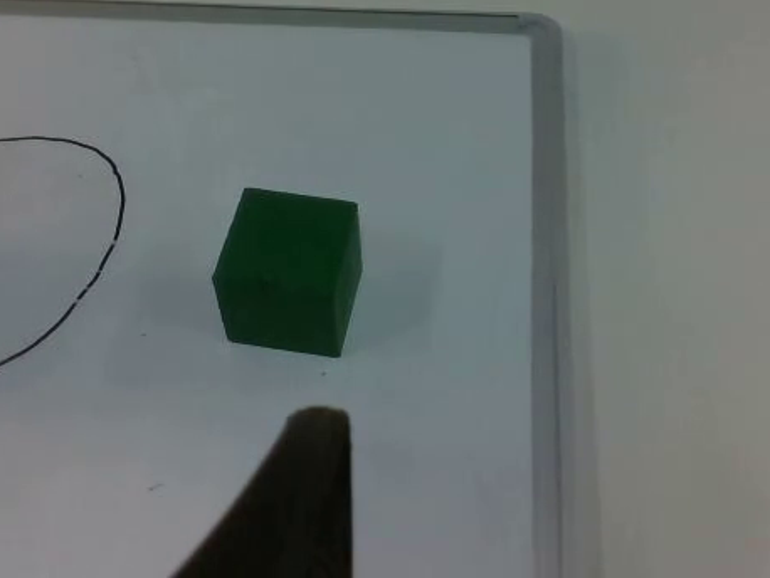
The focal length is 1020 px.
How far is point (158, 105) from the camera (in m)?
0.538
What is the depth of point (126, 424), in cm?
41.3
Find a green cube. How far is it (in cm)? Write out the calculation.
Location: (290, 271)
Opposite edges: (276, 347), (299, 193)
Size in pixels = sqrt((299 - 276)^2 + (347 - 193)^2) = 156 px
True size ≈ 6.5 cm
Distance from the camera = focal length * true size / size in pixels = 1020 * 6.5 / 156 = 42.5 cm
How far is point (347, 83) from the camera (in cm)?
54.5
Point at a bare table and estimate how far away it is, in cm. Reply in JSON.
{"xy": [748, 192], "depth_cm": 48.8}
